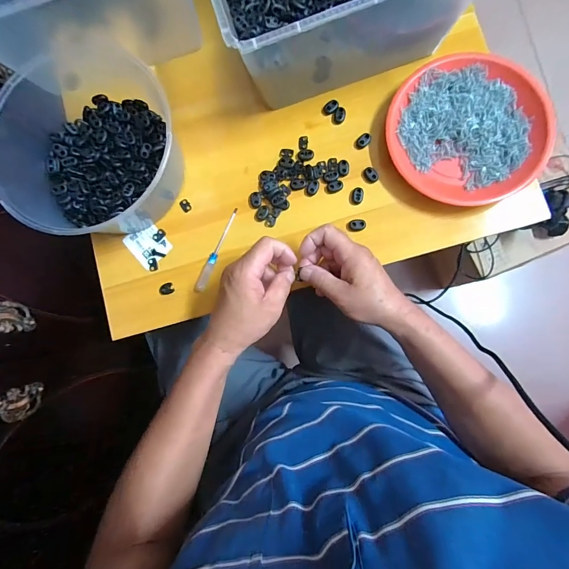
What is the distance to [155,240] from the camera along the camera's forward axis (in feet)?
1.529

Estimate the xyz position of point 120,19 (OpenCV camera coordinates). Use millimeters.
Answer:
(-249, -402, 500)

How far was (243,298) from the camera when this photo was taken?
1.109 feet

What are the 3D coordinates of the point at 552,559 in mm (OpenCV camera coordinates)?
(144, 148, 178)

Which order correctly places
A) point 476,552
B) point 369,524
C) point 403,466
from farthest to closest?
point 403,466, point 369,524, point 476,552

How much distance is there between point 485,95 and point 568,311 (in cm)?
81.4

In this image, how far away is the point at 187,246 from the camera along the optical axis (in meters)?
0.464

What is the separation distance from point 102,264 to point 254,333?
0.267 m

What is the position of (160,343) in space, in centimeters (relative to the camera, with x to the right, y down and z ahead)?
(-21.4, 10.2, 57.1)

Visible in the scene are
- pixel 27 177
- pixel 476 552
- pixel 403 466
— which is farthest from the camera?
pixel 27 177

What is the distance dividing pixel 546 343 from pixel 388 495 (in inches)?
40.57

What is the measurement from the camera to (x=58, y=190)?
0.463m

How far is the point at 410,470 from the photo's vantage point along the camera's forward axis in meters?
0.240

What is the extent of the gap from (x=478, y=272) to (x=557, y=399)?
580 mm

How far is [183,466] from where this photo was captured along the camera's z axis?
340 mm

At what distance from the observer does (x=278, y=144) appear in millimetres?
462

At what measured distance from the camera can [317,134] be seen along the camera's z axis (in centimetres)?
45.8

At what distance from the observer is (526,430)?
321 mm

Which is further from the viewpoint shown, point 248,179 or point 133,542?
point 248,179

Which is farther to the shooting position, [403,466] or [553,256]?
[553,256]

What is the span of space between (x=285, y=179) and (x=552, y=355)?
1.000 m

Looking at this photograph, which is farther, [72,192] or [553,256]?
[553,256]

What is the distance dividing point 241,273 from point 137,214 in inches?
8.64
